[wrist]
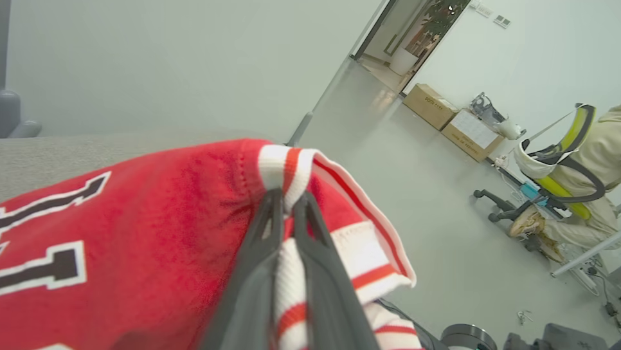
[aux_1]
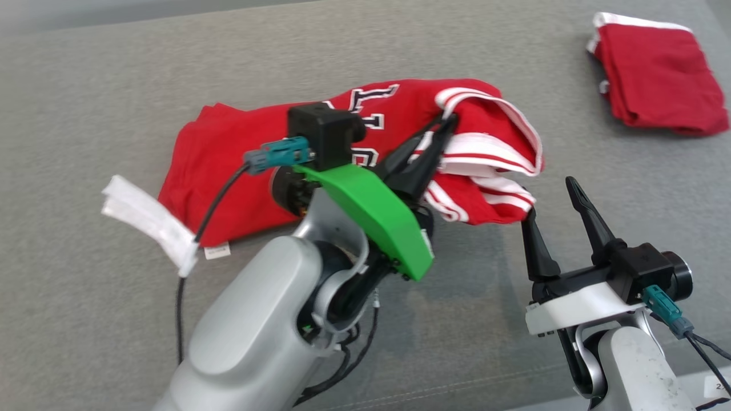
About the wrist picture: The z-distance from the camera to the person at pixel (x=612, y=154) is 187 cm.
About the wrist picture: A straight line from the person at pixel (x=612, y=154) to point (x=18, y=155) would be 255 cm long.
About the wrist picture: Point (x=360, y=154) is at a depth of 217 cm.
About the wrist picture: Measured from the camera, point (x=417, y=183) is 231 cm away.
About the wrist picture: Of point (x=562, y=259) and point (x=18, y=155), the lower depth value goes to point (x=18, y=155).
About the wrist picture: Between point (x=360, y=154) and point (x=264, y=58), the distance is 137 cm.
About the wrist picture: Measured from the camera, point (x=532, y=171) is 217 cm away.
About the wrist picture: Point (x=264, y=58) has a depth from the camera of 89 cm.
